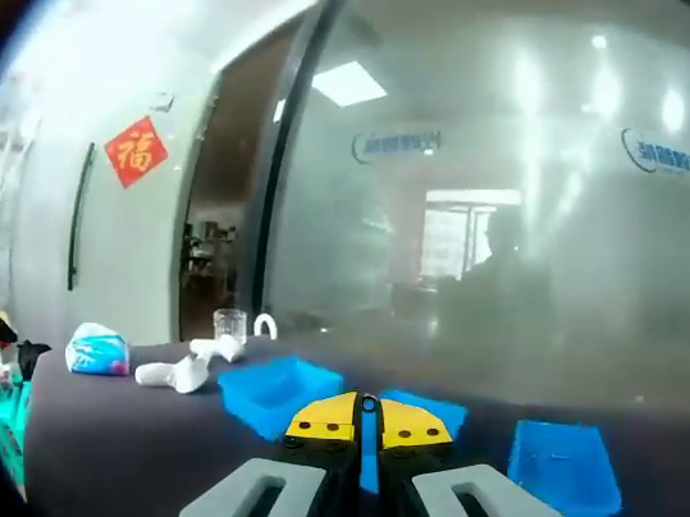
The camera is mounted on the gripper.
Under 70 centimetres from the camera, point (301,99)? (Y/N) N.
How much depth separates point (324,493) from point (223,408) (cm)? 28.5 centimetres.
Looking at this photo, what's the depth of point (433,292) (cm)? 52.6 centimetres.
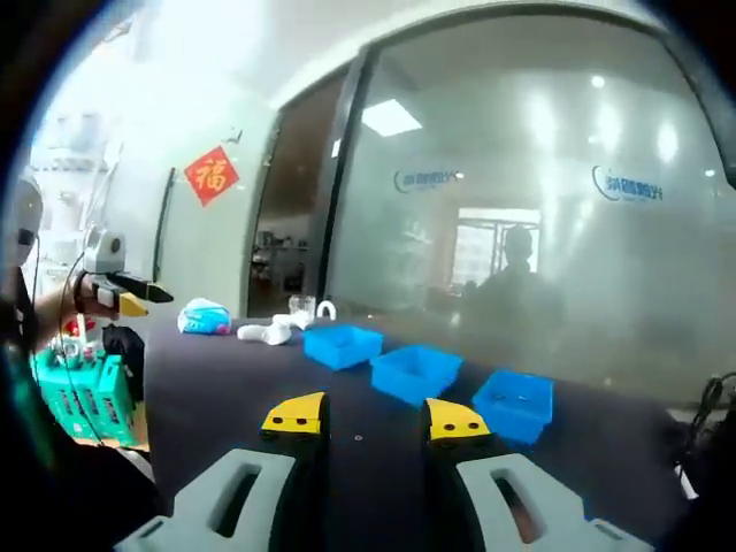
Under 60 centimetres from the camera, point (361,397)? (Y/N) Y.
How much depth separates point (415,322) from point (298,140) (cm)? 59.4 centimetres.
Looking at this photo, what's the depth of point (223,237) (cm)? 144.9 centimetres.
